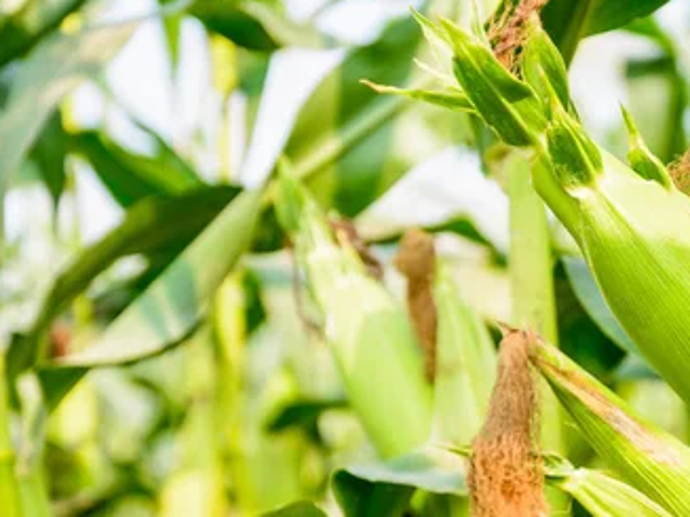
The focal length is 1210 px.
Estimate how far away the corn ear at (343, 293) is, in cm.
98.1
